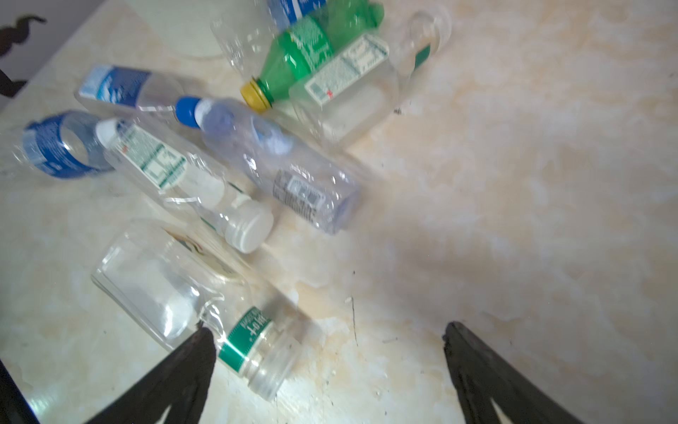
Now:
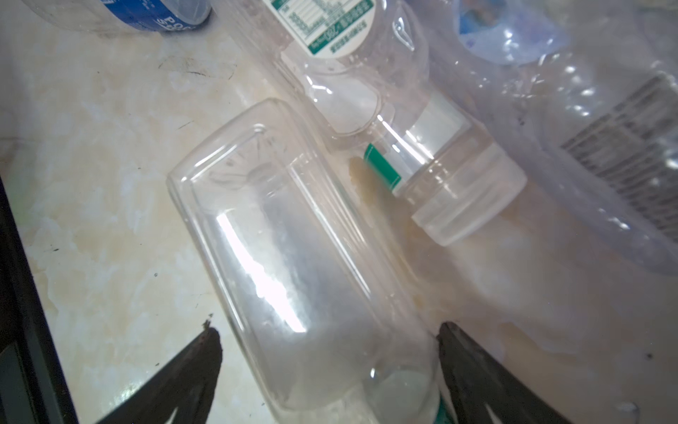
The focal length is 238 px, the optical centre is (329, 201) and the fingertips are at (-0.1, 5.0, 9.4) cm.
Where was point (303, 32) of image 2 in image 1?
[155, 178]
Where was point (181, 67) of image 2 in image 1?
[106, 193]
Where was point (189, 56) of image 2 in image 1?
[110, 185]
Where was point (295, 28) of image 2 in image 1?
[152, 178]
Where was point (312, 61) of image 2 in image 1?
[161, 191]
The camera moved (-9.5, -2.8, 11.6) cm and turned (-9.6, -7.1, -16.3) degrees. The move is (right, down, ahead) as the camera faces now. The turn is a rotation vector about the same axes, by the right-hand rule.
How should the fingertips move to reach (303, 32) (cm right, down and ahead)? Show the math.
In image 1: (155, 178)
Lens distortion: small
Without the rotation = (155, 178) rotated by (9.6, 7.1, 16.3) degrees = (208, 97)
Disparity in x = 208 - 303 = -95 px
Pixels from centre = 208 - 329 = -121 px
Depth = (focal length * move right - pixels from centre * move ahead) / disparity = (238 * (-9.5) - (-121) * 11.6) / (-95) = (-2261 - (-1403.6)) / (-95) = -857.4 / (-95) = 9.0 cm
Right of the camera: about -1.0 cm
Down from the camera: about -6.0 cm
From the fingertips = (right, down, depth) - fingertips = (-1.0, -6.0, 9.0) - (-0.1, 5.0, 9.4) = (-0.9, -11.0, -0.4) cm
Would closing now pinch that exact spot? no
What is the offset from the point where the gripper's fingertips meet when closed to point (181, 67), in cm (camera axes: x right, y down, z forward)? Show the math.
In image 1: (106, 193)
Lens distortion: small, but non-square pixels can throw off triangulation
Depth by eye: about 18.2 cm
Right of the camera: about -11.3 cm
Down from the camera: about -9.6 cm
From the fingertips = (right, down, depth) - fingertips = (-11.3, -9.6, 18.2) - (-0.1, 5.0, 9.4) = (-11.2, -14.6, 8.8) cm
Would closing now pinch that exact spot? no
